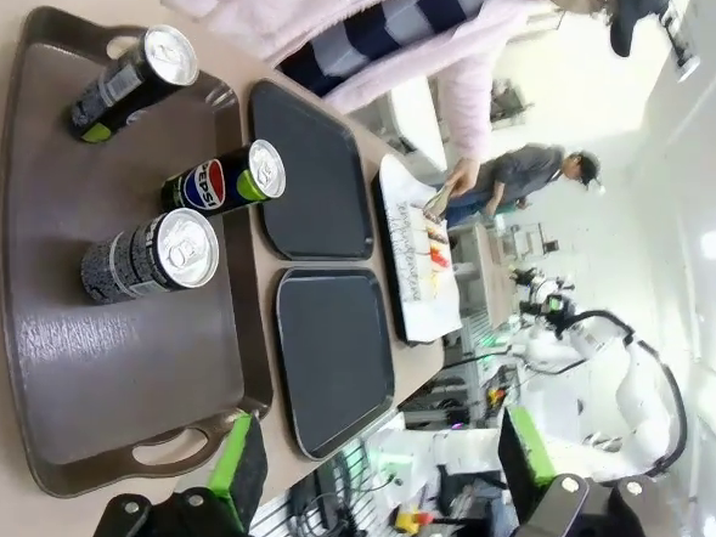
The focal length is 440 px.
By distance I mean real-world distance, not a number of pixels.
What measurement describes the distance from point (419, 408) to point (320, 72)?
2655mm

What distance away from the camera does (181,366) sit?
0.386 meters

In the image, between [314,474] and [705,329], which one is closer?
[314,474]

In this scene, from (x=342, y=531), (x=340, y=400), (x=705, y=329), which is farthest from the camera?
(x=705, y=329)

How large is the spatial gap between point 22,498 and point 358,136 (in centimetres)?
81.9

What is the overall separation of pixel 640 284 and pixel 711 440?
1.509 m

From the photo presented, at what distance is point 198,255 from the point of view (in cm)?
27.5

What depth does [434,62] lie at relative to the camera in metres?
0.737

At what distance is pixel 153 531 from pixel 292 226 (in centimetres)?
53.2

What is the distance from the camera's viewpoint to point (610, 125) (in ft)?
10.054

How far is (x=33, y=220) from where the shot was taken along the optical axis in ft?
0.883

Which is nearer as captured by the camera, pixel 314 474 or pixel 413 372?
pixel 314 474

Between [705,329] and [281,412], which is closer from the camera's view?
[281,412]

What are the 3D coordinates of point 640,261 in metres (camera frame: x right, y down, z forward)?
(2.433, -0.071, 3.272)

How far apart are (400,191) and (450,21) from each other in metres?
0.384

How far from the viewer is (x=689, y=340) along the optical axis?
264.4 centimetres

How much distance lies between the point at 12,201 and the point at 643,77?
3.757 metres

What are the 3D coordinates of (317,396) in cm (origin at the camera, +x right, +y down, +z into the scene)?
(-5.5, 17.6, 58.7)

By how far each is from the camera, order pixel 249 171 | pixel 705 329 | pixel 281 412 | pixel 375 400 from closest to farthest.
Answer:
1. pixel 249 171
2. pixel 281 412
3. pixel 375 400
4. pixel 705 329

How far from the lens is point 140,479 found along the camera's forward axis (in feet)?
0.997

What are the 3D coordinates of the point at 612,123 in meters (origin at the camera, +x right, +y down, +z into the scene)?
(2.066, -1.189, 3.046)

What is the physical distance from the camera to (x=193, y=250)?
10.68 inches

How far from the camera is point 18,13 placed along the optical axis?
0.815 ft
